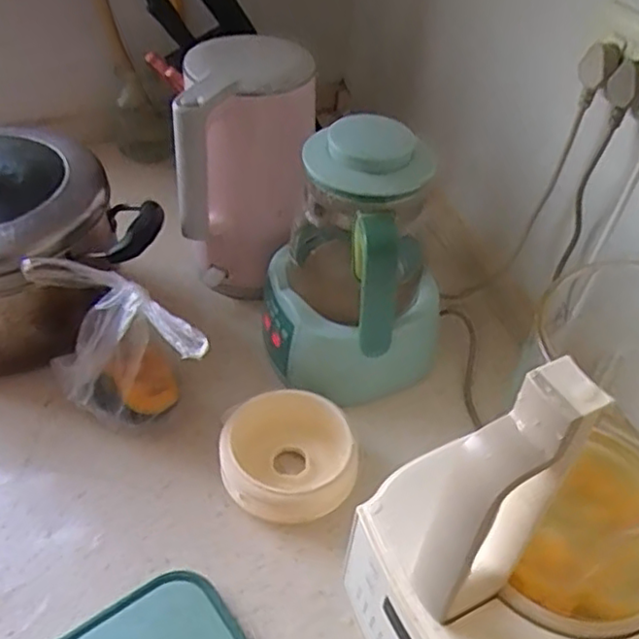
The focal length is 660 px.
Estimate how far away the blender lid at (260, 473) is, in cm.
59.6
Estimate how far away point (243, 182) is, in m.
0.648
